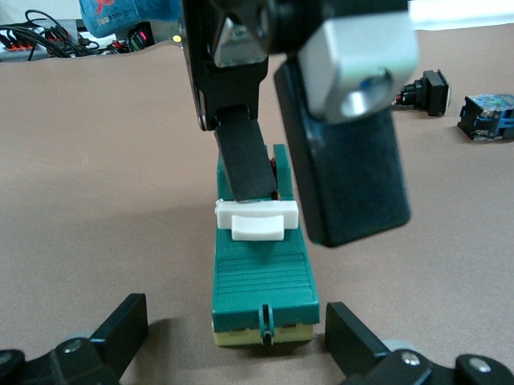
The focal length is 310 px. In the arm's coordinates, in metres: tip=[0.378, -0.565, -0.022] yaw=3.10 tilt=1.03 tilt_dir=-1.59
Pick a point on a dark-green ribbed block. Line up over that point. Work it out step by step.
Dark-green ribbed block: at (262, 272)
Spot straight below the gripper: (239, 313)
Offset right in the image: about 0.013 m
Offset up in the image: about -0.007 m, after correcting for the viewing angle (in raw pixels, the point is above the landing spot)
Image right, in the arm's axes = (cos(yaw), sin(yaw)) = (cos(3.10), sin(3.10)) = (-0.999, 0.042)
Image up, in the arm's axes = (-sin(yaw), cos(yaw)) = (-0.042, -0.999)
Move = offset right * image right + offset up * image up = 0.013 * (-0.999, 0.042) + (-0.007) * (-0.042, -0.999) = (-0.013, 0.008) m
New position = tip + move = (0.378, -0.565) + (-0.013, 0.008) = (0.365, -0.557) m
Length of the move = sqrt((-0.013)^2 + 0.008^2) = 0.015 m
Lined up before moving (within 0.02 m)? 0.015 < 0.02, so yes
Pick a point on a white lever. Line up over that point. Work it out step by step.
White lever: at (257, 221)
Spot straight below the gripper: (239, 313)
Offset right in the image: about 0.012 m
Offset up in the image: about 0.011 m
Image right, in the arm's axes = (cos(yaw), sin(yaw)) = (cos(3.10), sin(3.10)) = (-0.999, 0.042)
Image up, in the arm's axes = (-sin(yaw), cos(yaw)) = (-0.042, -0.999)
Move = offset right * image right + offset up * image up = 0.012 * (-0.999, 0.042) + 0.011 * (-0.042, -0.999) = (-0.012, -0.010) m
New position = tip + move = (0.378, -0.565) + (-0.012, -0.010) = (0.366, -0.575) m
Length of the move = sqrt((-0.012)^2 + (-0.010)^2) = 0.016 m
Lined up before moving (within 0.02 m)? 0.016 < 0.02, so yes
